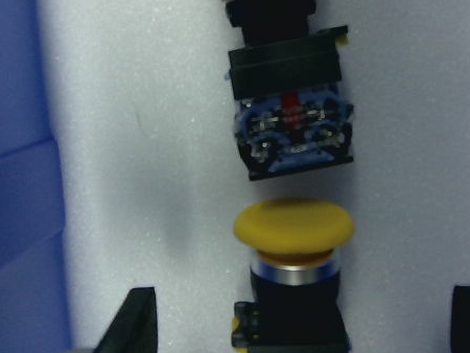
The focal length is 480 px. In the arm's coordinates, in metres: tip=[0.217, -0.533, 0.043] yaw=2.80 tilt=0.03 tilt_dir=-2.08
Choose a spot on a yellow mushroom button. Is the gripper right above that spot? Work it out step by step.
Yellow mushroom button: at (295, 231)
Spot straight below the gripper: (308, 296)
Error right in the picture ≈ -0.004 m
Error up in the picture ≈ 0.024 m
Picture right, in the arm's axes = (cos(yaw), sin(yaw)) = (cos(2.80), sin(2.80)) = (-0.942, 0.335)
Picture up, in the arm's axes = (-sin(yaw), cos(yaw)) = (-0.335, -0.942)
Move = error right * picture right + error up * picture up = -0.004 * (-0.942, 0.335) + 0.024 * (-0.335, -0.942) = (-0.004, -0.024) m
Goal = tip + move = (0.217, -0.533) + (-0.004, -0.024) = (0.213, -0.557) m
Length of the move = sqrt((-0.004)^2 + (-0.024)^2) = 0.024 m
Lined up (within 0.02 m)? 0.024 >= 0.02, so no
